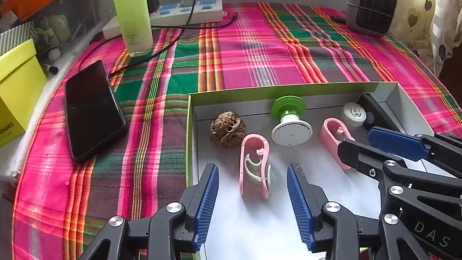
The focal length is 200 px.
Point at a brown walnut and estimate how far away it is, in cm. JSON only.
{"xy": [225, 131], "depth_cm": 15.4}
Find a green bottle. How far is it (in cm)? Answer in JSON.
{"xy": [133, 7], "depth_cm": 21.2}
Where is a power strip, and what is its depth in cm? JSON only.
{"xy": [209, 12], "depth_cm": 32.8}
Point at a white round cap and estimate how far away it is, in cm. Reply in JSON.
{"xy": [354, 113], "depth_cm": 18.2}
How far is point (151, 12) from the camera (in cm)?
32.4
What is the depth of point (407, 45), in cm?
55.0
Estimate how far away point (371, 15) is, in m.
0.335
